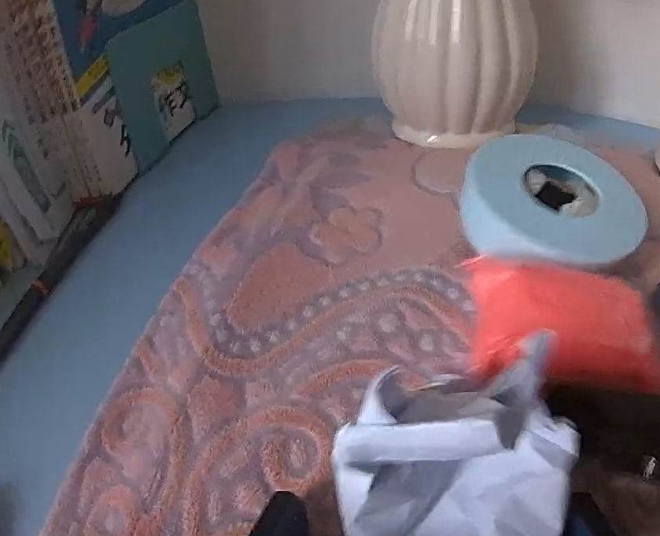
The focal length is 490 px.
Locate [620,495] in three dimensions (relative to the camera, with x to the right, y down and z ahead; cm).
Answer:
(7.3, 5.6, 9.7)

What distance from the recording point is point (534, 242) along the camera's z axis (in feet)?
0.459

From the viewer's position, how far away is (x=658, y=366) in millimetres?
108

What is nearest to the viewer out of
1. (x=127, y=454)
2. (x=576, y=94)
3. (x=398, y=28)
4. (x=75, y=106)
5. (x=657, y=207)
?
(x=127, y=454)

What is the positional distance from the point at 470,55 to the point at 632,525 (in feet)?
0.704

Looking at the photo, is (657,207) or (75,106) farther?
(75,106)

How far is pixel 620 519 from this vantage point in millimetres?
92

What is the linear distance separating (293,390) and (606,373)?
0.290ft

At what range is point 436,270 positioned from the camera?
16.8cm

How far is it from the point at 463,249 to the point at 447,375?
0.193ft

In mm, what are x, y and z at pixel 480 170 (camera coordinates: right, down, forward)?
(50, -35, 160)

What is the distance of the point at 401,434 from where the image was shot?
8.8 cm

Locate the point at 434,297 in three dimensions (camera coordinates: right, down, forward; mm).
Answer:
(35, 9, 159)

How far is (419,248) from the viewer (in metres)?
0.180

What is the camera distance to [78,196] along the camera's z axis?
0.289 meters

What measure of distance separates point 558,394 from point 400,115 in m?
0.198

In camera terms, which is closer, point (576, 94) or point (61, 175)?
point (61, 175)

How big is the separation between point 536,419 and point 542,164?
0.341 ft

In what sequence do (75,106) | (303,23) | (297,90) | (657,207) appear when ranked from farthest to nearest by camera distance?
(297,90) > (303,23) > (75,106) > (657,207)

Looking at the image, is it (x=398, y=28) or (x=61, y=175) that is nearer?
(x=398, y=28)

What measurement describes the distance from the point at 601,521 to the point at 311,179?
191 mm

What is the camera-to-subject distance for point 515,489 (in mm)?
88

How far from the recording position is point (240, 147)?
319 millimetres
